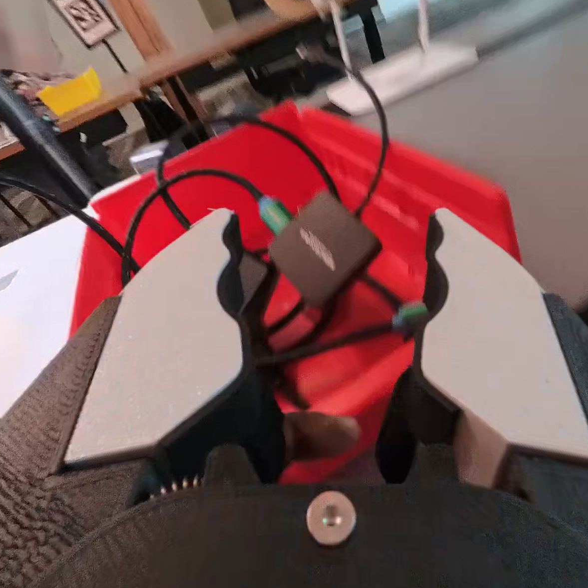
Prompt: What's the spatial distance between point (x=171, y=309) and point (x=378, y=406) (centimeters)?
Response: 13.0 centimeters

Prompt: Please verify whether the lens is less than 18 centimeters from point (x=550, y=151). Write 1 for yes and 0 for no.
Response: 0

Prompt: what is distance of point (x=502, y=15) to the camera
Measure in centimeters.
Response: 65.6 centimeters

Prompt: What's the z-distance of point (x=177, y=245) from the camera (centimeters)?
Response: 10.9 centimeters

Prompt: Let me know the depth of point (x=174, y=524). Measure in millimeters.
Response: 55 millimeters

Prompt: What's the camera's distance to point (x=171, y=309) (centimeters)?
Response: 9.1 centimeters

